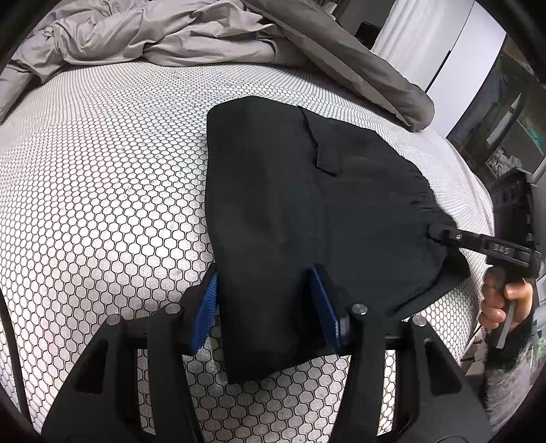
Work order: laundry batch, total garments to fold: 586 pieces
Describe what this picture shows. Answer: A dark folded garment lies on a pale surface with a honeycomb pattern, with black gripper jaws in front of it and another gripper device at the right pinching its edge.
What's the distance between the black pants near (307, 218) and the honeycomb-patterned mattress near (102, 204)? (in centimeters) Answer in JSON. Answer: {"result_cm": 16.3}
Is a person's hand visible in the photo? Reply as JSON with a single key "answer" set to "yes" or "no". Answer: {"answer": "yes"}
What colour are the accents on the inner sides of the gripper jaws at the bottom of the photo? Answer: Blue
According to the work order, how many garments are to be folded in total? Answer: The work order calls for 586 pieces to be folded.
